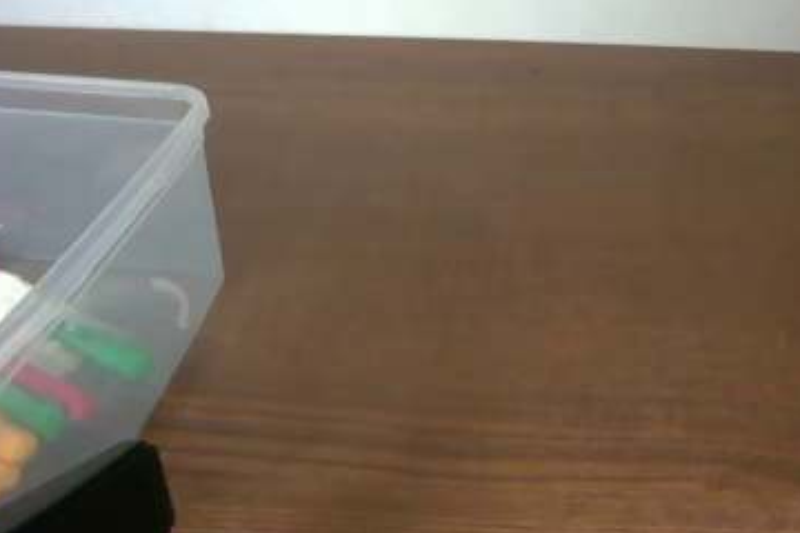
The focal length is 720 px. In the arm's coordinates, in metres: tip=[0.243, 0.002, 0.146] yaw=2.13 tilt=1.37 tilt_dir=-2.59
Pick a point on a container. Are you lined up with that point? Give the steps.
Container: pixel (43, 167)
Spot straight below the gripper: below the picture
Error right in the picture: about -0.213 m
Error up in the picture: about 0.225 m
Picture right, in the arm's axes = (cos(yaw), sin(yaw)) = (cos(2.13), sin(2.13)) = (-0.531, 0.848)
Picture up, in the arm's axes = (-sin(yaw), cos(yaw)) = (-0.848, -0.531)
Move = error right * picture right + error up * picture up = -0.213 * (-0.531, 0.848) + 0.225 * (-0.848, -0.531) = (-0.078, -0.300) m
Goal = tip + move = (0.243, 0.002) + (-0.078, -0.300) = (0.165, -0.298) m
Distance to move = sqrt((-0.078)^2 + (-0.300)^2) = 0.310 m
Lined up (within 0.02 m)? 0.310 >= 0.02, so no
